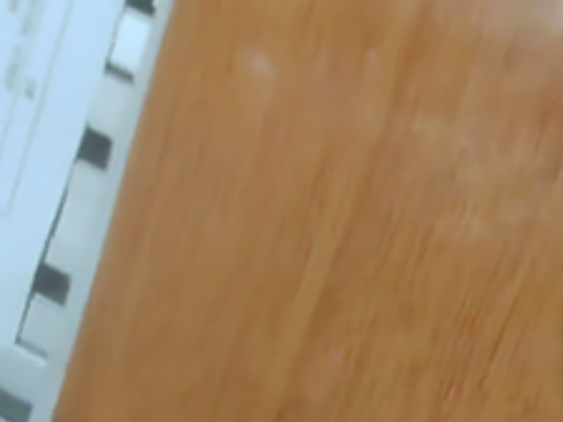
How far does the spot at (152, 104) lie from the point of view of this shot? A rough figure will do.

approx. 33 centimeters

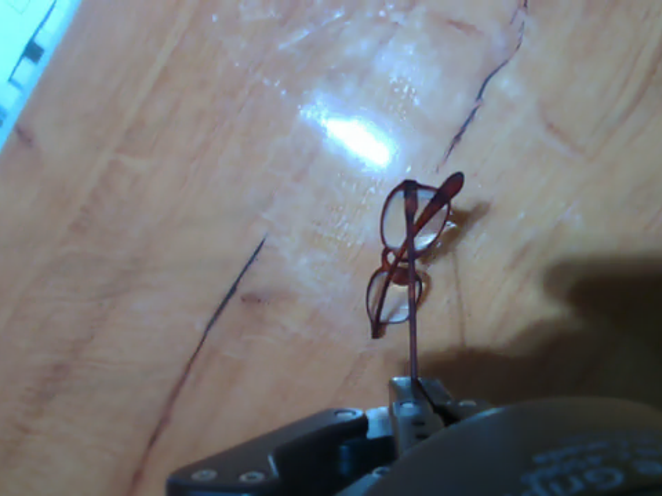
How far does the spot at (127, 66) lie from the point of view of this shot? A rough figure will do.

approx. 36 centimeters

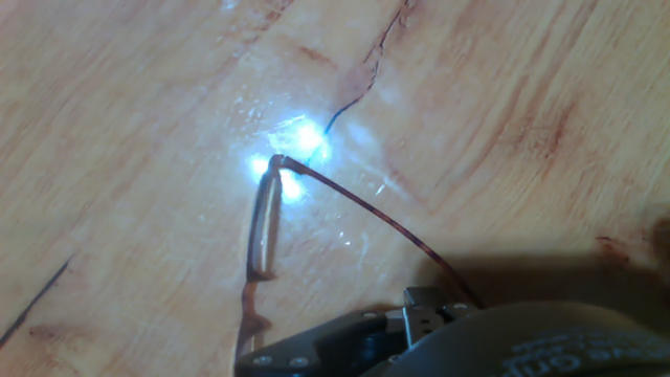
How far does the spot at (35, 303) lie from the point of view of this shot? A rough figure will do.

approx. 23 centimeters

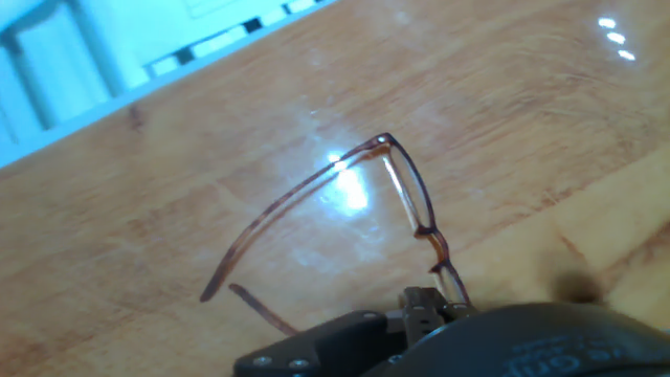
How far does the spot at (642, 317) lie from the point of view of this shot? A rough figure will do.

approx. 26 centimeters

